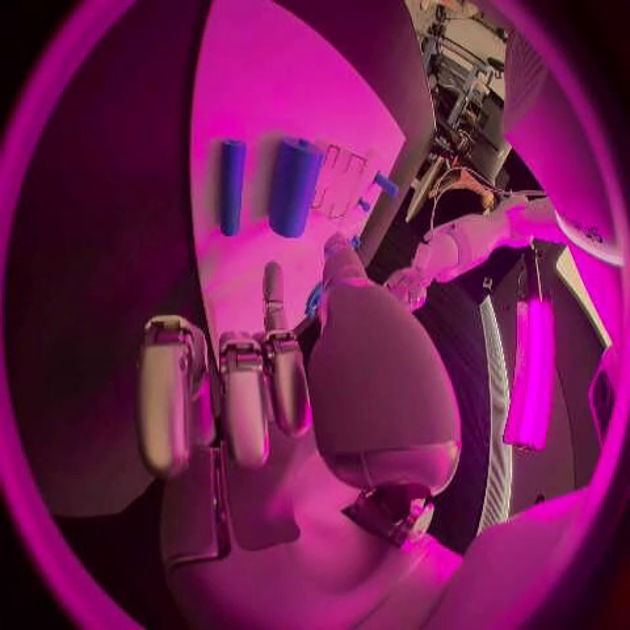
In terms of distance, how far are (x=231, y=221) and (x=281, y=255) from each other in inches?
3.90

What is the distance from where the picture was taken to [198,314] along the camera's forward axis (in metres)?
0.15

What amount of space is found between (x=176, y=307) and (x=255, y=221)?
0.09m

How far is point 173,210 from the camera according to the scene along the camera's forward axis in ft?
0.27

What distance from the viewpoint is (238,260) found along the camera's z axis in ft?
0.50

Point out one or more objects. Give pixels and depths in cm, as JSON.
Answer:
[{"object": "thick cylinder", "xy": [295, 185], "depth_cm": 11.2}]

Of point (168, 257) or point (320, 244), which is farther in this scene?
point (320, 244)

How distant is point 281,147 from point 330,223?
0.514ft

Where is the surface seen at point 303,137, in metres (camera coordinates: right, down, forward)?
(-0.006, -0.117, 0.119)

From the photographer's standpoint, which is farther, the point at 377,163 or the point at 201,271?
the point at 377,163

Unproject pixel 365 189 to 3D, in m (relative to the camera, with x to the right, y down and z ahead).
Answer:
(0.094, -0.171, 0.267)

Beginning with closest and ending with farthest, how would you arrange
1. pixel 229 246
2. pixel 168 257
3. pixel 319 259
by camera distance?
pixel 168 257 → pixel 229 246 → pixel 319 259

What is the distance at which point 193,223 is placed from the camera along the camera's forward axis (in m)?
0.10

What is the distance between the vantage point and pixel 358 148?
18.2 cm

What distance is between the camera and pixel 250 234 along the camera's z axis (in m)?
0.14

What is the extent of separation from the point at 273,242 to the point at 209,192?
9.0 centimetres

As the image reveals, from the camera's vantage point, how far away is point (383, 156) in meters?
0.25

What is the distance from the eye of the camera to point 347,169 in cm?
16.8
